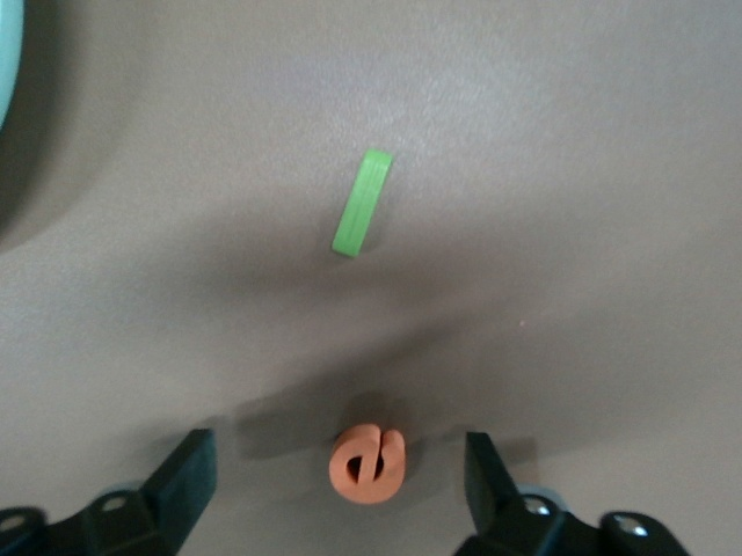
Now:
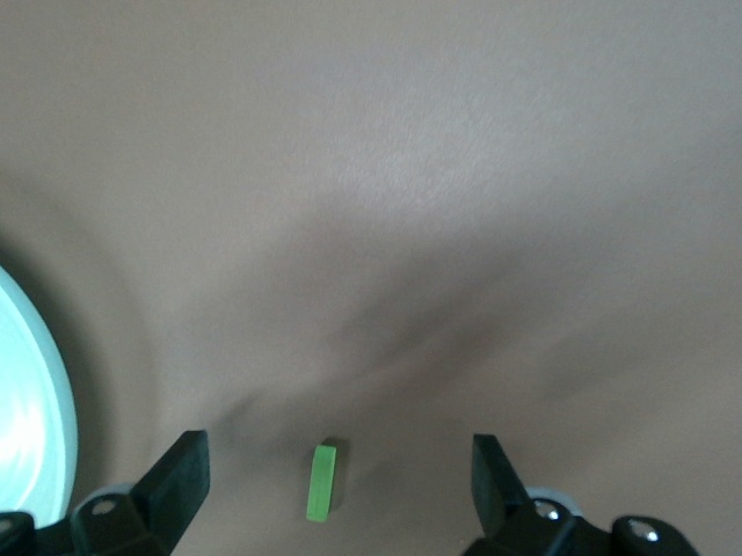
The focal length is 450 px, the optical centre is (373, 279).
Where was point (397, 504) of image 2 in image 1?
[452, 256]
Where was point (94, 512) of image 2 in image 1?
on the gripper
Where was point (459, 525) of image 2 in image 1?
[525, 299]
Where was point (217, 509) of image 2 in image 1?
[207, 220]
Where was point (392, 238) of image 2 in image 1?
out of view
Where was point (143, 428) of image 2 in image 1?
[124, 81]
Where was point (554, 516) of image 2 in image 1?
on the gripper
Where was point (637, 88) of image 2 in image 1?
out of view
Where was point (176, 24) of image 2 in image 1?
out of view
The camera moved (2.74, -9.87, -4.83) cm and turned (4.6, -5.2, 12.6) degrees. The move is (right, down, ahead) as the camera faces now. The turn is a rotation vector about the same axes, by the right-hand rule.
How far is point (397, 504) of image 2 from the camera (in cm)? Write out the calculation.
In image 1: (452, 256)
Lens distortion: small
Corrected for the turn = (452, 256) rotated by (-4.6, 5.2, -12.6) degrees = (491, 270)
Parallax in y = 270 - 504 = -234 px
Pixels from centre = 270 - 279 = -9 px
Depth = (focal length * move down - pixels from centre * move ahead) / parallax = (450 * (-9.87) - (-9) * (-4.83)) / (-234) = (-4441.5 - 43.47) / (-234) = -4484.97 / (-234) = 19.2 cm
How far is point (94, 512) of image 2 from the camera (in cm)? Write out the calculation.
In image 1: it moves with the camera, so can't triangulate
Depth: about 10.2 cm
